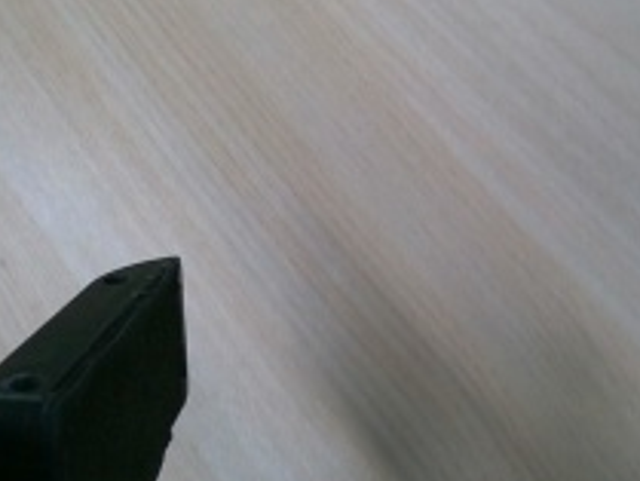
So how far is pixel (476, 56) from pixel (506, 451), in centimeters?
8.1 centimeters
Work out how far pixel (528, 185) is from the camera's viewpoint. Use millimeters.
133 millimeters
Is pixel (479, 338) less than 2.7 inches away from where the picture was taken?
no
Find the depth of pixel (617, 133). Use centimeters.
13.1 centimeters
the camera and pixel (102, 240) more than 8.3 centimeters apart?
yes
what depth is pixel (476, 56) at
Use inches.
5.5 inches
